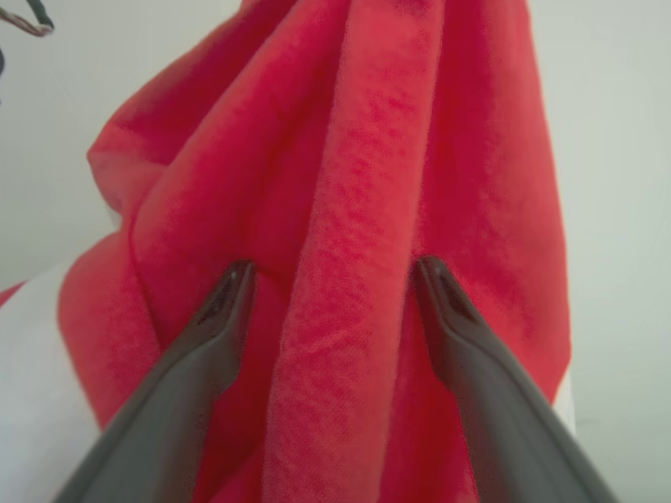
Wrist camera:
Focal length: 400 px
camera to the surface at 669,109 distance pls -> 56.2 centimetres
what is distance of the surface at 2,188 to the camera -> 61.2 centimetres
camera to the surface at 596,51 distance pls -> 60.7 centimetres
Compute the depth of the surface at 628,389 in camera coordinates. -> 64.3 centimetres
